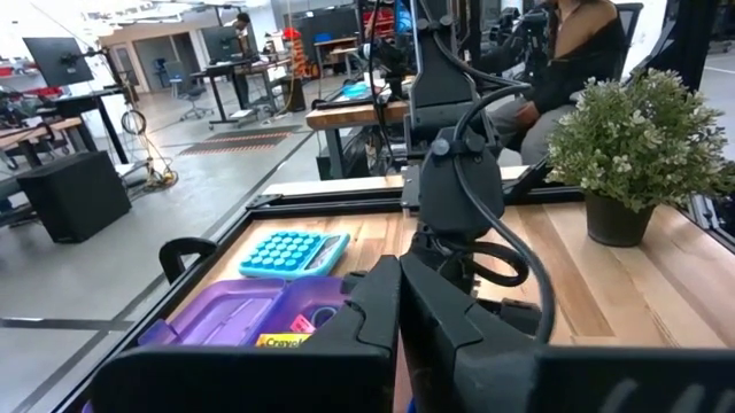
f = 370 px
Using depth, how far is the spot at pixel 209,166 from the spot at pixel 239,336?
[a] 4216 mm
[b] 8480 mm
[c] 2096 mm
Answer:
[a]
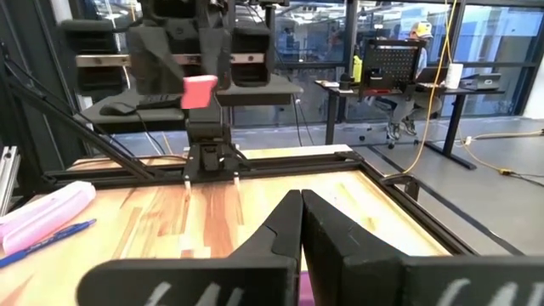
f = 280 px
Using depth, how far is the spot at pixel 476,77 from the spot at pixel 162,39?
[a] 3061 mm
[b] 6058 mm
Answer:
[a]
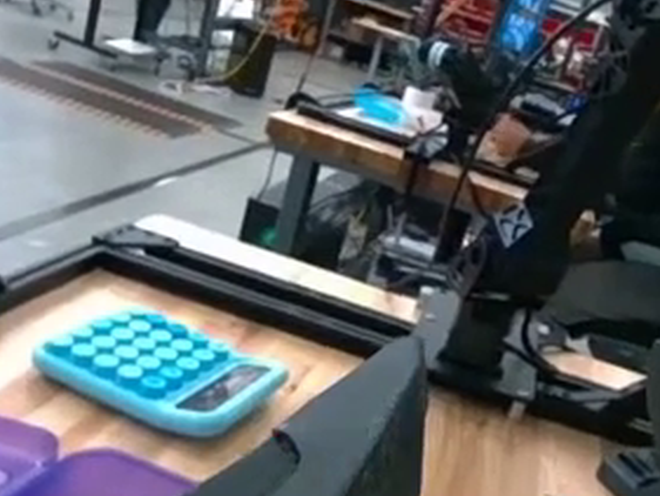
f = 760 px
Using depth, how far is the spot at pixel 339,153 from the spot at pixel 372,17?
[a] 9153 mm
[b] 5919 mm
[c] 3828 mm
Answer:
[c]
